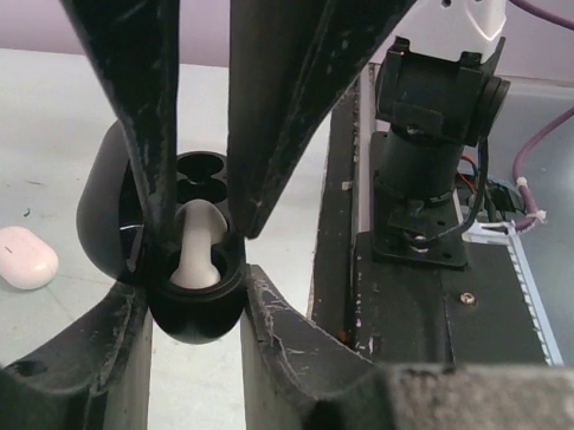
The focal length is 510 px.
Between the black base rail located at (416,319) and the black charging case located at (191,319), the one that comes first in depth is the black charging case.
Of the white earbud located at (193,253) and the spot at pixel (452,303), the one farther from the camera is the spot at pixel (452,303).
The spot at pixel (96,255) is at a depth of 10.9 centimeters.
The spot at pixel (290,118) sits 8.7 centimeters from the camera.
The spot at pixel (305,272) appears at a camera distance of 40.0 centimeters.
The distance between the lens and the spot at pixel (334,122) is 61.9 centimeters.
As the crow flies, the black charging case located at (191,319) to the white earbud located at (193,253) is 1.5 centimeters.
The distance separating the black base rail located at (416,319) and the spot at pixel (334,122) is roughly 31.3 centimeters.
